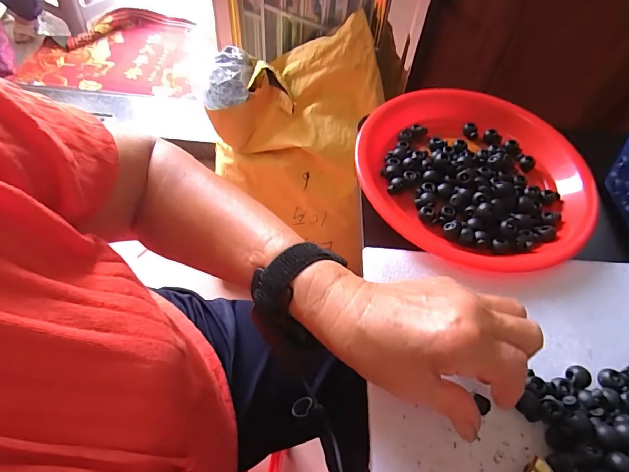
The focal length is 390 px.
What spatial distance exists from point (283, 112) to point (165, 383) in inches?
29.00

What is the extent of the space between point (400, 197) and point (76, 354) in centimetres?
29.2

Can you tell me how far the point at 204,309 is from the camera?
1.589ft

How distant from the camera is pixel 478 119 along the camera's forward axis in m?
0.439

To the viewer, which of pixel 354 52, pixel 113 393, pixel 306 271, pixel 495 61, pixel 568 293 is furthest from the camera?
pixel 495 61

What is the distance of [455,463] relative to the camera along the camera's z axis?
0.257 meters

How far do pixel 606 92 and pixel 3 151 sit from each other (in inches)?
41.98

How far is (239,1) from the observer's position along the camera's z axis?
904mm

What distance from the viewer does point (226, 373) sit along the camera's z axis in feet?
1.384

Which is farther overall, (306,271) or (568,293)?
(568,293)

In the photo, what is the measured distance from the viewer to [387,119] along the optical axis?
16.68 inches

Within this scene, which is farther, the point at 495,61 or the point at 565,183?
the point at 495,61

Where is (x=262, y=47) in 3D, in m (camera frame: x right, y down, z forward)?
(-0.129, -0.470, 0.984)

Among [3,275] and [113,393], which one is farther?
[113,393]

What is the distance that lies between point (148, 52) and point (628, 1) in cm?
168.7

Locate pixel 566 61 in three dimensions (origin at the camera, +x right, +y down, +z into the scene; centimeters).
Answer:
(52.5, -36.2, 82.1)

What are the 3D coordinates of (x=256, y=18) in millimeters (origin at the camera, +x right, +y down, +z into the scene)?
(-135, -506, 919)

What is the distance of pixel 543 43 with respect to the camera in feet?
2.612

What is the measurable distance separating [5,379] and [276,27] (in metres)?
0.937

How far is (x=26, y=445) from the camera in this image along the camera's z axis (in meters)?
0.160

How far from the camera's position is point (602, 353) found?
0.999 ft

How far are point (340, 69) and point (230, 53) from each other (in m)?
0.252

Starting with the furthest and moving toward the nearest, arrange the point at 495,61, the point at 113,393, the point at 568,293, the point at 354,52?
1. the point at 495,61
2. the point at 354,52
3. the point at 568,293
4. the point at 113,393
